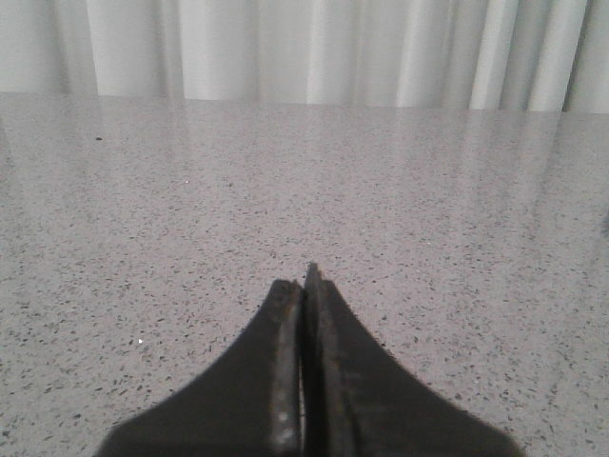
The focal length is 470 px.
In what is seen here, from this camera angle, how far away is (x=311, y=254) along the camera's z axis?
29.5 centimetres

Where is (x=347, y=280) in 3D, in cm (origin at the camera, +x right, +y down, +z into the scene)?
(2.5, 4.2, 27.0)

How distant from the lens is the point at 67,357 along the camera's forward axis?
0.209 metres

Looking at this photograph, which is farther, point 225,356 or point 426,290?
point 426,290

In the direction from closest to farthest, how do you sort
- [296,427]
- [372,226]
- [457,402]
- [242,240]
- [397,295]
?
[296,427]
[457,402]
[397,295]
[242,240]
[372,226]

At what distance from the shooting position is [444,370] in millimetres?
208

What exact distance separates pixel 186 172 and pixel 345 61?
1.128 ft

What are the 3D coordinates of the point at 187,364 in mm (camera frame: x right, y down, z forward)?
(-52, 69, 207)

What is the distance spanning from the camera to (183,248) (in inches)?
11.68

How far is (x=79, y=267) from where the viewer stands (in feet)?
0.904

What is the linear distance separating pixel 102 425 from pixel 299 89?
1.865ft

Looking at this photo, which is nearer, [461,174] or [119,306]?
[119,306]

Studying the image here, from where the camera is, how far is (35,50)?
66.2 centimetres

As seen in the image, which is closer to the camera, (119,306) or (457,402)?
(457,402)

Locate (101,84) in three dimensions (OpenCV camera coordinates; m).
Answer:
(-0.293, -0.177, 0.675)

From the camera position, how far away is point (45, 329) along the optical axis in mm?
225

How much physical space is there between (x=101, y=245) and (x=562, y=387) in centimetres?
26.5

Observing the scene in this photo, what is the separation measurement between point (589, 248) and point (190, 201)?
28.4 centimetres

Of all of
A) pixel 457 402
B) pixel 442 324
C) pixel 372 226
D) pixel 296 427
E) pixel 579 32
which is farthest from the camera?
pixel 579 32

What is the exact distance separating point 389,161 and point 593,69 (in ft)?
1.330

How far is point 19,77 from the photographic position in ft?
2.207

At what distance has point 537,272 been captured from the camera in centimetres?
28.3

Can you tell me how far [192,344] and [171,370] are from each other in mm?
17
